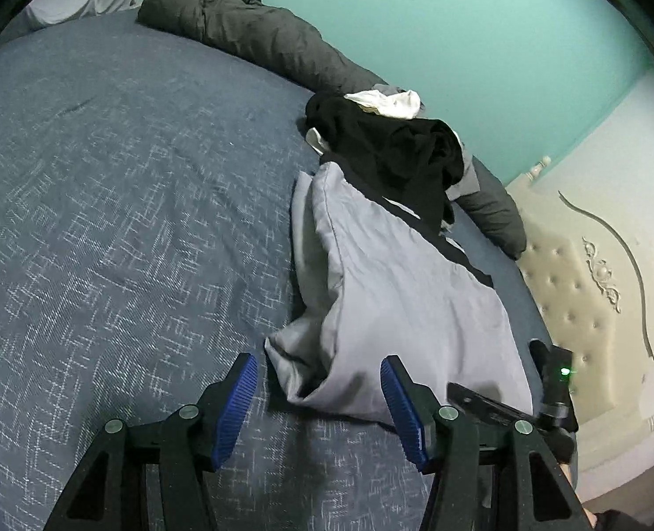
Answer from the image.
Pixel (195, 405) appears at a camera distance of 7.3 centimetres.
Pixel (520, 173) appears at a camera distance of 123.9 centimetres.
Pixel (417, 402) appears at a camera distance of 8.2 centimetres.
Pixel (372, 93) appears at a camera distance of 52.6 centimetres.
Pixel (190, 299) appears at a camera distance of 15.4 centimetres.
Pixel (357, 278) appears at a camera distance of 20.3 centimetres.
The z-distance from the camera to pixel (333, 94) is 43.4 centimetres.
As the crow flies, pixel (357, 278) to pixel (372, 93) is 52.9 centimetres.
